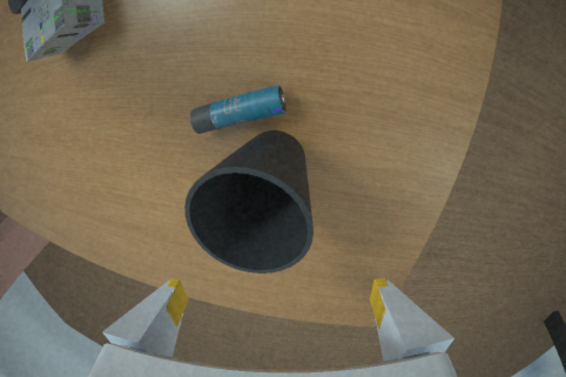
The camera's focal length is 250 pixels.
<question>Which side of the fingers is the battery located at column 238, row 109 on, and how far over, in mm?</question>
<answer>Left: 27 mm.</answer>
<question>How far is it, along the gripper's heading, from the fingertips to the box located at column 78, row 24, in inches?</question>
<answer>2.8 in.</answer>
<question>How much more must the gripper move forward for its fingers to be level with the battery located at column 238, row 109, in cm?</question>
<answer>8.0 cm.</answer>
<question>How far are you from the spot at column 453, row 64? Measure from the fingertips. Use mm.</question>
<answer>199 mm.</answer>
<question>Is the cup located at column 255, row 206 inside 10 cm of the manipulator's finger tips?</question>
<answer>Yes.</answer>
